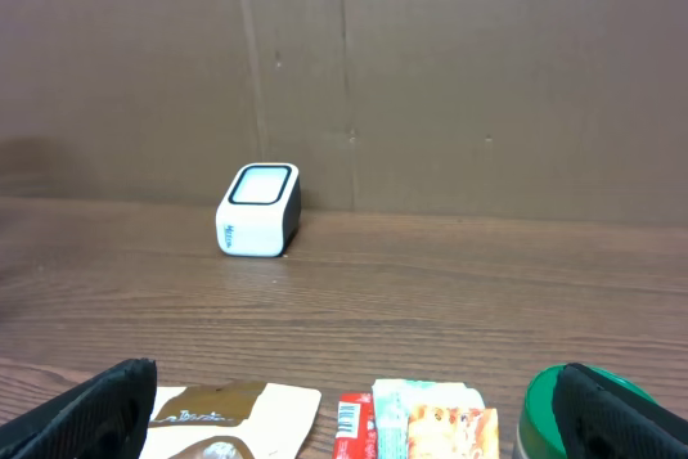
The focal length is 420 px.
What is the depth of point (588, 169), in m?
0.547
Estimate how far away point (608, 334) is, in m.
0.370
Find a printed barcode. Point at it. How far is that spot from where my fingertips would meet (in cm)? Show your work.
Where the fingertips would meet: at (355, 383), depth: about 9.5 cm
Printed barcode: at (347, 409), depth: about 30.4 cm
Ahead = object depth - fingertip depth = 30.4 - 9.5 = 20.9 cm
Right of the fingertips: about -0.6 cm
Down from the fingertips: about 9.7 cm
Straight-line distance = sqrt(ahead^2 + right^2 + down^2) = sqrt(20.9^2 + (-0.6)^2 + 9.7^2) = 23.0 cm
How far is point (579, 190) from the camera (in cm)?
56.2
